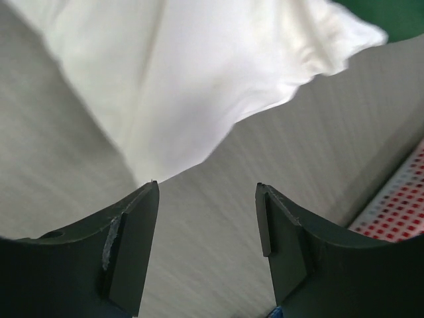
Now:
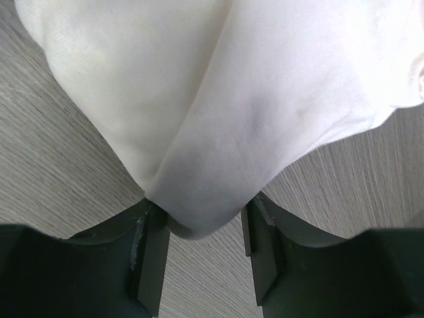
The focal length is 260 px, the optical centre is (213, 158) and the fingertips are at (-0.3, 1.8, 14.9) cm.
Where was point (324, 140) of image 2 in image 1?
[241, 107]
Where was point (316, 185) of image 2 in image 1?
[258, 154]
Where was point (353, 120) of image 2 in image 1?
[255, 92]
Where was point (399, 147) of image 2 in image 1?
[321, 122]
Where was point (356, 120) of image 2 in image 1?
[258, 92]
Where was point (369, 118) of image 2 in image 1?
[268, 91]
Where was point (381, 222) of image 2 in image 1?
[323, 189]
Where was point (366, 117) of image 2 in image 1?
[264, 90]
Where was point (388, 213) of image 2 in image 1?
[327, 180]
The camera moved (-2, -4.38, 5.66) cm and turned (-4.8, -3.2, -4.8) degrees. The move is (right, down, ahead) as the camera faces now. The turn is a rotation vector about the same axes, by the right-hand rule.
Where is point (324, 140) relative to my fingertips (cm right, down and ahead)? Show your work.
Same point in image 1: (241, 107)
Lens distortion: small
With the camera's turn undone = (241, 107) rotated by (4.8, 3.2, 4.8) degrees = (262, 87)
Shift in x = 262 - 324 = -62 px
Pixels from centre = 262 - 213 = 49 px
Depth = (focal length * move right - pixels from centre * move ahead) / shift = (260 * (-2) - 49 * 5.66) / (-62) = (-520 - 277.34) / (-62) = -797.34 / (-62) = 12.9 cm
Right of the camera = (x - centre x) * depth / focal length = (324 - 213) * 12.9 / 260 = 5.5 cm
Down from the camera = (y - centre y) * depth / focal length = (140 - 158) * 12.9 / 260 = -0.9 cm
From the fingertips = (right, down, depth) - fingertips = (5.5, -0.9, 12.9) - (-0.3, 1.8, 14.9) = (5.8, -2.7, -2.0) cm
Between the fingers? no
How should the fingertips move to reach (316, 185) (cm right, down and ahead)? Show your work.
Same point in image 1: (258, 154)
Lens distortion: small
With the camera's turn undone = (258, 154) rotated by (4.8, 3.2, 4.8) degrees = (274, 136)
Shift in y = 136 - 185 = -49 px
Pixels from centre = 136 - 158 = -22 px
Depth = (focal length * move down - pixels from centre * move ahead) / shift = (260 * (-4.38) - (-22) * 5.66) / (-49) = (-1138.8 - (-124.52)) / (-49) = -1014.28 / (-49) = 20.7 cm
Right of the camera = (x - centre x) * depth / focal length = (316 - 213) * 20.7 / 260 = 8.2 cm
Down from the camera = (y - centre y) * depth / focal length = (185 - 158) * 20.7 / 260 = 2.1 cm
From the fingertips = (right, down, depth) - fingertips = (8.2, 2.1, 20.7) - (-0.3, 1.8, 14.9) = (8.5, 0.3, 5.8) cm
Between the fingers? no
